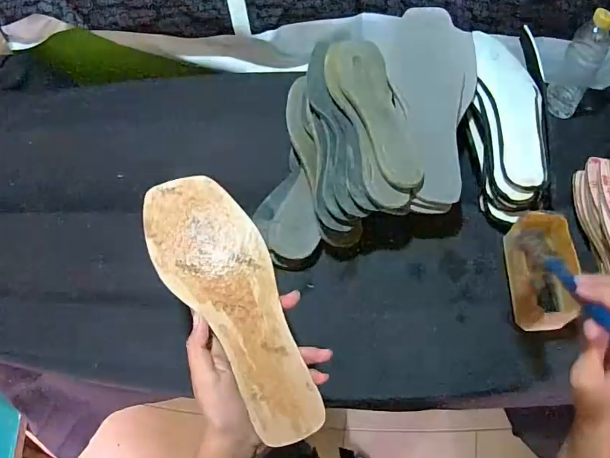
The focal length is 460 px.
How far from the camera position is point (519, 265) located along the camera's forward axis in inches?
17.82

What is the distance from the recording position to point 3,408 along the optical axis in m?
0.701

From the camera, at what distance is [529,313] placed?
0.439 meters

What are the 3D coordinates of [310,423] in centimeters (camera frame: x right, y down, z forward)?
(0.5, 15.7, 34.9)

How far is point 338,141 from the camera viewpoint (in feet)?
1.592

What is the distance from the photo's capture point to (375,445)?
121.5 centimetres

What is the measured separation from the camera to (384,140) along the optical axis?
0.480 m

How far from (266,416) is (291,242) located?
0.210m

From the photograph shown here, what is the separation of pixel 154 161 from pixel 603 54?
2.185 feet

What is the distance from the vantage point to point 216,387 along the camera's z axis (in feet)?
1.065

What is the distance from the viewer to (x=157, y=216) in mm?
372

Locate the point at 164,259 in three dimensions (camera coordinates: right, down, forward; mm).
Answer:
(-114, 25, 359)

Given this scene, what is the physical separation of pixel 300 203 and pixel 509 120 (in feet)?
0.923

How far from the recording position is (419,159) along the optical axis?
0.478m

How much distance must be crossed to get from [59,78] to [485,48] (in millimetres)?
748

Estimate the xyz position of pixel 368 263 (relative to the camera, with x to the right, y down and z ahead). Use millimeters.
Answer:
(72, 39, 520)
